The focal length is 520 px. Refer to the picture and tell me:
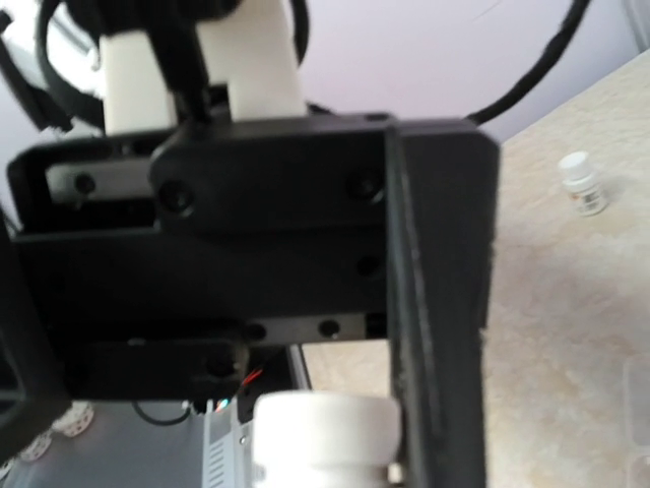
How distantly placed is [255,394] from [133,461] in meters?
0.182

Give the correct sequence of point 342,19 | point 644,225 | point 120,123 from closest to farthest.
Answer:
point 120,123
point 644,225
point 342,19

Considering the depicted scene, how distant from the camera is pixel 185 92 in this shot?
113 millimetres

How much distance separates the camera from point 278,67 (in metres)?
0.121

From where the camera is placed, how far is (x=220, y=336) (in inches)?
4.85

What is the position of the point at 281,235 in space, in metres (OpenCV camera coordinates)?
(-0.008, -0.002, 0.114)

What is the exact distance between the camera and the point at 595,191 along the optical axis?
0.469 m

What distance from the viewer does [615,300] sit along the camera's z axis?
37.5cm

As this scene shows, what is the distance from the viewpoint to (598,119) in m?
0.634

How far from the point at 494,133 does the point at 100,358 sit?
77.3 centimetres

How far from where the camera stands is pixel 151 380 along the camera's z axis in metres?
0.128

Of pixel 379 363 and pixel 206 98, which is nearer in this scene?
pixel 206 98

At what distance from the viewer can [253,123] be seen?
0.116 metres

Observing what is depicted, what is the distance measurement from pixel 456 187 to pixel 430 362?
3.4cm

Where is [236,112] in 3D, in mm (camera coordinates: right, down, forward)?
(-21, -33, 125)

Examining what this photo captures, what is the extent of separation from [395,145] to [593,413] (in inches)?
11.82

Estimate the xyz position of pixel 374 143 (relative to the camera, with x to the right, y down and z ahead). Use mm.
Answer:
(11, -20, 102)

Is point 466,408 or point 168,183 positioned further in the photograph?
point 168,183

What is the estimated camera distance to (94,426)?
697 millimetres

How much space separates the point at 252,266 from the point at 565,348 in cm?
33.0

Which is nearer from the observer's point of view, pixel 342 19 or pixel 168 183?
pixel 168 183

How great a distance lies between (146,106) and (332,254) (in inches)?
2.36

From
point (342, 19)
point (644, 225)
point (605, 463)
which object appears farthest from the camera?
point (342, 19)
